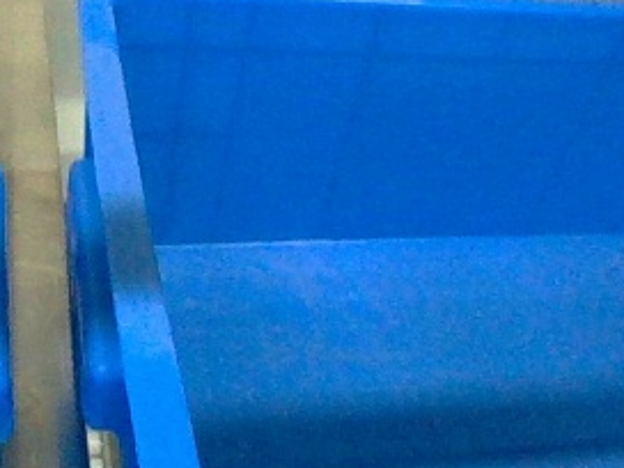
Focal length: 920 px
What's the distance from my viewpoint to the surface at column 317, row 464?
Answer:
Its depth is about 0.439 m.
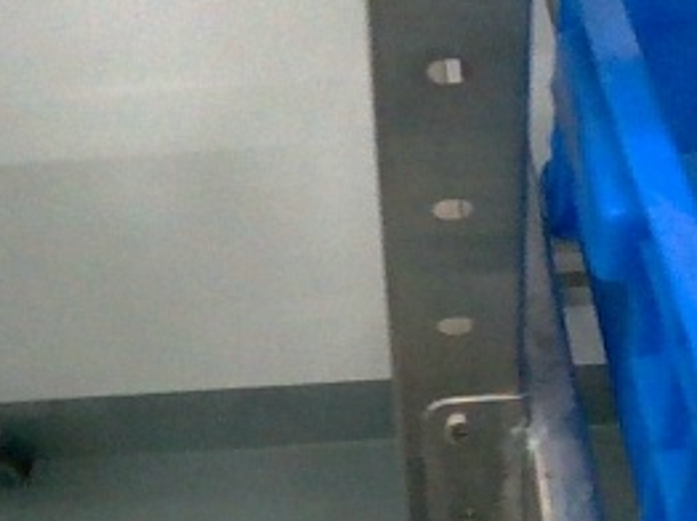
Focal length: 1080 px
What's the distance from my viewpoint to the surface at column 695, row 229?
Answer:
Its depth is about 0.279 m.
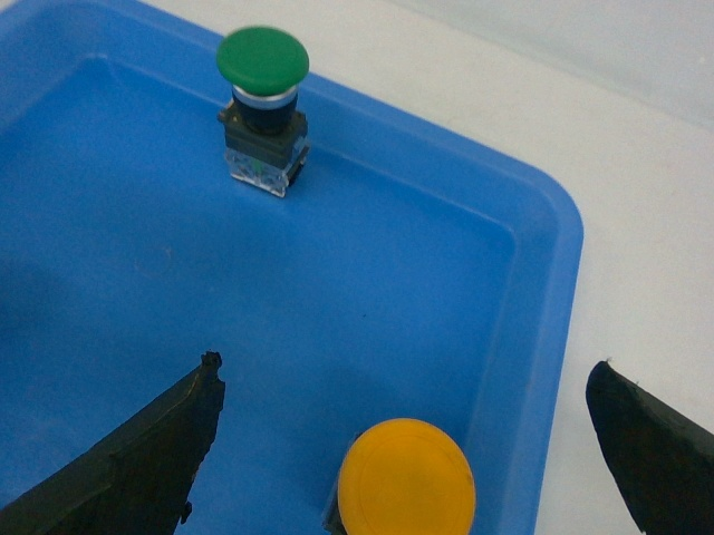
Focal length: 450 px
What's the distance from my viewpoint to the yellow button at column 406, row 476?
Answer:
Its depth is about 0.122 m.
